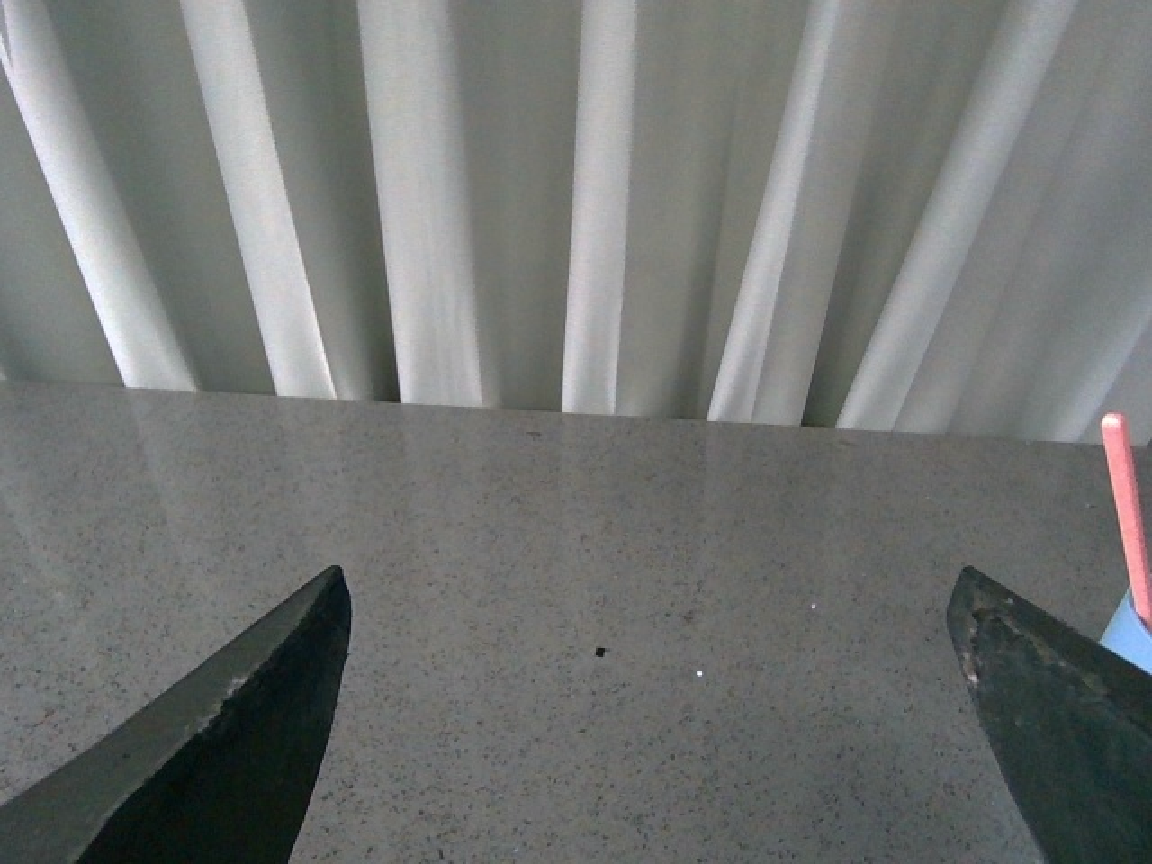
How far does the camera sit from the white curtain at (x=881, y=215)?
0.575m

